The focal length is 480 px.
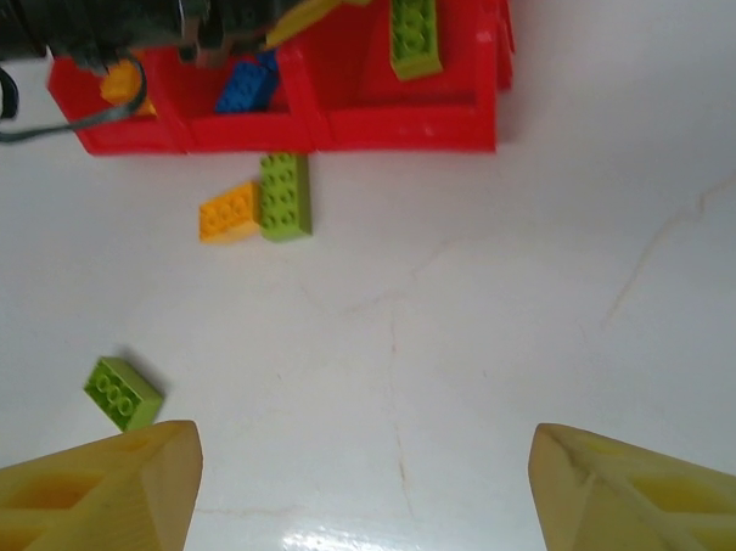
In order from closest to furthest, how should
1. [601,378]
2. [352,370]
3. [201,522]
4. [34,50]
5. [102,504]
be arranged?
[102,504] < [34,50] < [601,378] < [352,370] < [201,522]

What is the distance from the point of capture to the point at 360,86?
0.350m

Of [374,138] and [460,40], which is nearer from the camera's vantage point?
[374,138]

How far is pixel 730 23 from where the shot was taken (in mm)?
267

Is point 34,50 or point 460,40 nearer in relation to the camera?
point 34,50

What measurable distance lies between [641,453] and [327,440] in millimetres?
260

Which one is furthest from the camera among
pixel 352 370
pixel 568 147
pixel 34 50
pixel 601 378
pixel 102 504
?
pixel 352 370

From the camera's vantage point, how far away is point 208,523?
1.114ft

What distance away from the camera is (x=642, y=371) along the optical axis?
0.252 m

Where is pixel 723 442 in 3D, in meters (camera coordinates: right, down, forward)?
(0.173, 0.081, 0.234)

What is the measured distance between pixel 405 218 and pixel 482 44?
11.6 centimetres

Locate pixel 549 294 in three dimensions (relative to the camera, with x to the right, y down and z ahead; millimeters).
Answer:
(105, 11, 278)

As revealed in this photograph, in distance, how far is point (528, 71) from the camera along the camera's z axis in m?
0.308

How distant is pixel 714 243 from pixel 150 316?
39.7 cm

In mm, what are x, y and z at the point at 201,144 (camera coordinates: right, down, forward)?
(-129, -102, 367)

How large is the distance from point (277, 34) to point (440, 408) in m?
0.227

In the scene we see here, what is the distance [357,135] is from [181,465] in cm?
25.5

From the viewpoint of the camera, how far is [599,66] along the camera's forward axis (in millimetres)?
291

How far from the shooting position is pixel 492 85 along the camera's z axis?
25.6 cm

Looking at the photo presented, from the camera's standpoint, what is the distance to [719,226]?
25.1 cm

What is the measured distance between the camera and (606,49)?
0.291m

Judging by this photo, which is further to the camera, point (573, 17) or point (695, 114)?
point (573, 17)

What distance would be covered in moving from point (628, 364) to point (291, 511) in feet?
0.746
